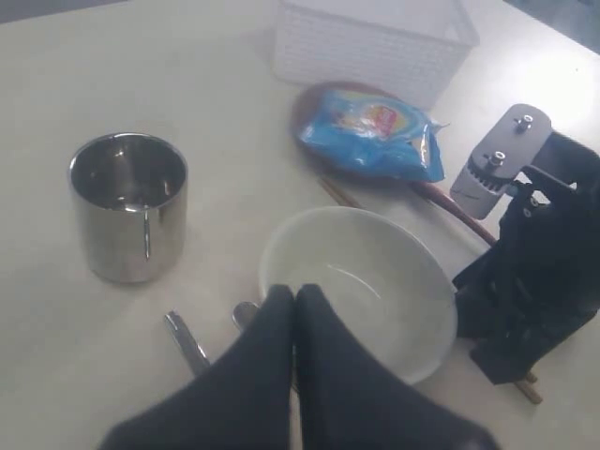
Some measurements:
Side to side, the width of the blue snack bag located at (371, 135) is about 4.9 inches.
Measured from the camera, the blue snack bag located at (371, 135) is 16.7 inches away.
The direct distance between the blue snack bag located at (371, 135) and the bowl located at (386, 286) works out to 5.6 inches.
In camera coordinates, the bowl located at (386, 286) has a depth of 14.3 inches.
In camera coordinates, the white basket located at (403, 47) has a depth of 19.8 inches.
